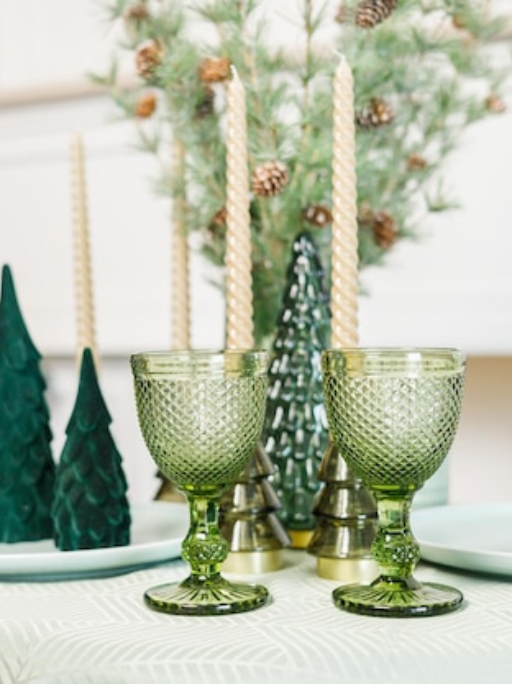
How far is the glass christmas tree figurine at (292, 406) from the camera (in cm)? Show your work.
Edges: (300, 232), (294, 543)
Physical size: about 27.8 cm
Size in pixels = sqrt((300 - 294)^2 + (543 - 232)^2) = 311 px
Focal length: about 1160 px
Depth = focal length * physical size / size in pixels = 1160 * 27.8 / 311 = 103.7 cm
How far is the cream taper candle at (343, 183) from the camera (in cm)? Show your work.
Edges: (344, 57), (344, 349)
Physical size: about 23.0 cm
Size in pixels = 349 - 57 = 292 px
Depth = focal length * physical size / size in pixels = 1160 * 23.0 / 292 = 91.4 cm
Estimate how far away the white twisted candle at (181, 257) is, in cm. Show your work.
Edges: (180, 143), (180, 350)
Physical size: about 20.8 cm
Size in pixels = 350 - 143 = 207 px
Depth = focal length * physical size / size in pixels = 1160 * 20.8 / 207 = 116.6 cm
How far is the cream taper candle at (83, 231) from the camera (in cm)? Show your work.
Edges: (76, 134), (86, 347)
Physical size: about 20.9 cm
Size in pixels = sqrt((86 - 76)^2 + (347 - 134)^2) = 213 px
Depth = focal length * physical size / size in pixels = 1160 * 20.9 / 213 = 113.8 cm
